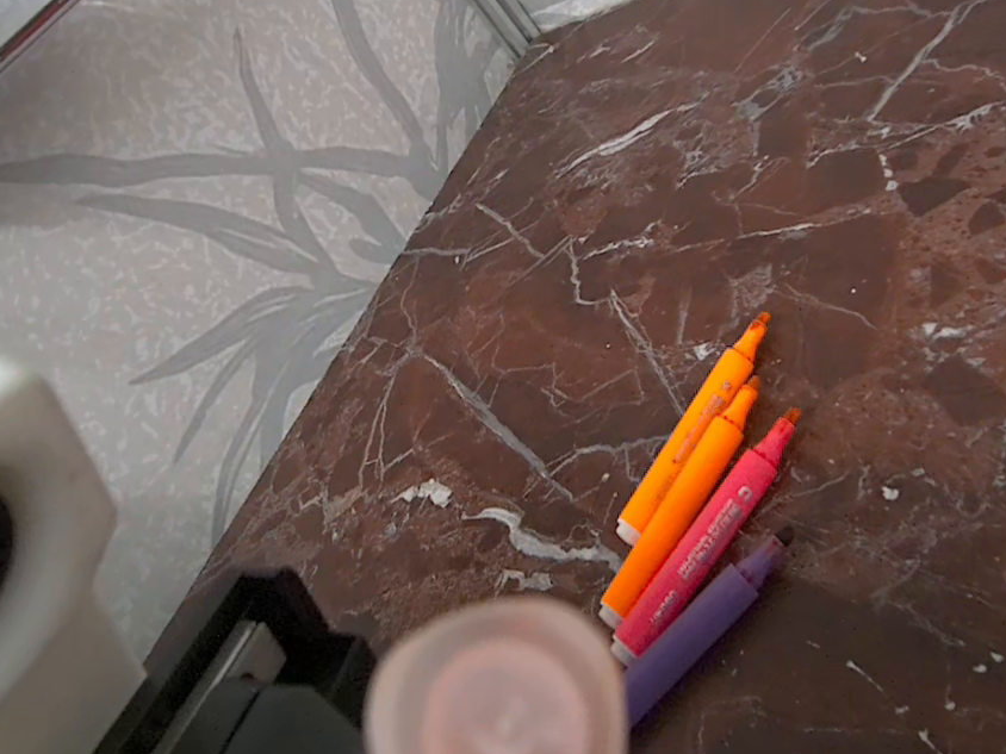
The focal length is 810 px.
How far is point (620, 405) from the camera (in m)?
0.43
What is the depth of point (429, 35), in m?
0.85
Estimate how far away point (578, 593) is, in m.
0.38
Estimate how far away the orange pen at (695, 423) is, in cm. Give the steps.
Physical size ≈ 12.4 cm
Edges: (621, 536), (769, 313)
Size in the image = √((769 − 621)² + (536 − 313)²) = 268 px
Distance from the camera = focal length × physical size / size in the image = 810 × 12.4 / 268 = 37.5 cm
